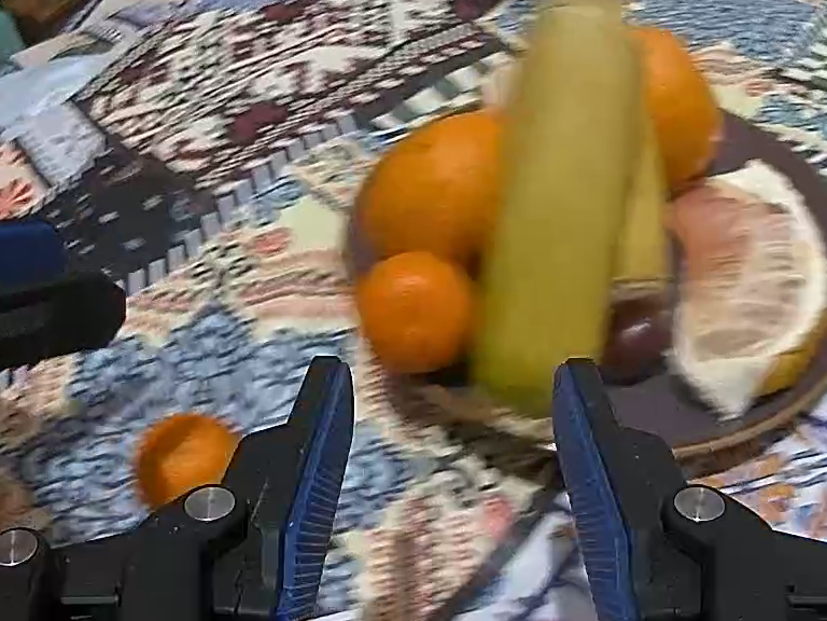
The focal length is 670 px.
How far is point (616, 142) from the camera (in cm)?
16.9
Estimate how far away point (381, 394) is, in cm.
21.2
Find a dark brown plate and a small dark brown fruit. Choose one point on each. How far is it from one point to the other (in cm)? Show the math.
Dark brown plate: pixel (660, 405), depth ≈ 18.6 cm
Small dark brown fruit: pixel (636, 342), depth ≈ 19.3 cm
Gap across the image ≈ 2.0 cm
Depth gap = 19.3 - 18.6 = 0.7 cm
Total distance = sqrt(gap across the image^2 + depth gap^2) = sqrt(2.0^2 + 0.7^2) = 2.1 cm
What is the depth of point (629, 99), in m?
0.17
